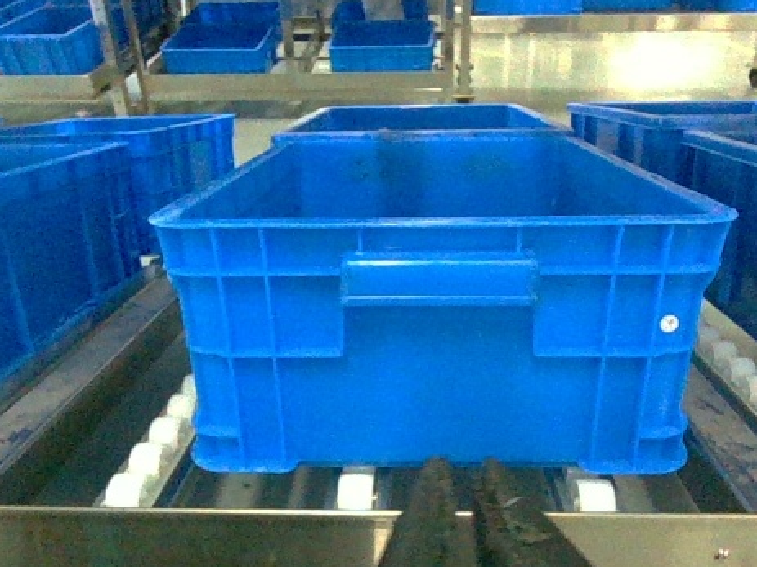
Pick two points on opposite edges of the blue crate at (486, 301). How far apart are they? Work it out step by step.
True size ≈ 29.1 cm
Edges: (180, 300), (700, 302)
Size in the image = √((700 - 180)² + (302 - 300)²) = 520 px
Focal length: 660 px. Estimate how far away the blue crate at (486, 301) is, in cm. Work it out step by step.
Distance = focal length · true size / size in the image = 660 · 29.1 / 520 = 36.9 cm
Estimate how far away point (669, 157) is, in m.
0.788
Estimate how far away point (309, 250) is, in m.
0.353
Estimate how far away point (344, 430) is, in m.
0.401
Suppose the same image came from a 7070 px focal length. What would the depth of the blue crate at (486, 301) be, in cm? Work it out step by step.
Distance = focal length · true size / size in the image = 7070 · 29.1 / 520 = 395.6 cm
